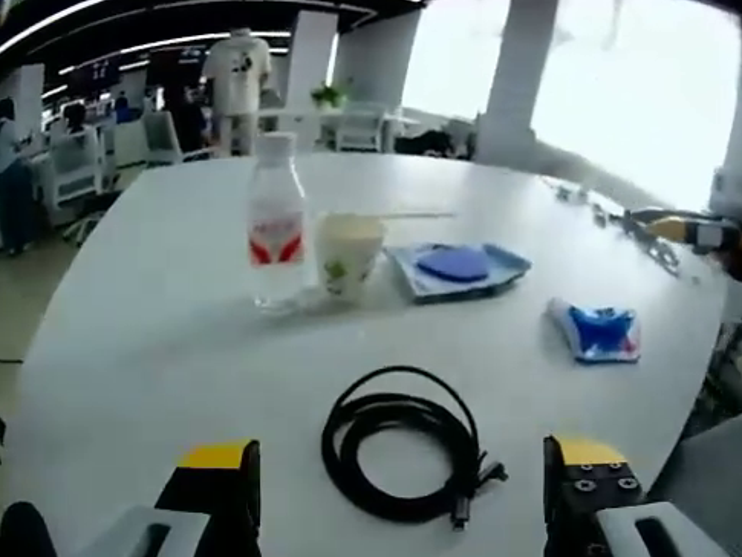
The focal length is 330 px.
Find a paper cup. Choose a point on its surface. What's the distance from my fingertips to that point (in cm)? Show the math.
Where the fingertips would meet: pixel (386, 430), depth ≈ 12.4 cm
Paper cup: pixel (349, 237), depth ≈ 30.9 cm
Forward = object depth - fingertip depth = 30.9 - 12.4 = 18.5 cm
Right of the fingertips ≈ -4.0 cm
Down from the fingertips ≈ -11.5 cm
Total distance = √(forward² + right² + down²) = √(18.5² + (-4.0)² + (-11.5)²) = 22.1 cm
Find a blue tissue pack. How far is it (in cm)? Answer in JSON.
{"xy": [600, 334], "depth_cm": 35.6}
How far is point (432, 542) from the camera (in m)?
0.166
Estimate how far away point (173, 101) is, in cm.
160.1
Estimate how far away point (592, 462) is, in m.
0.081
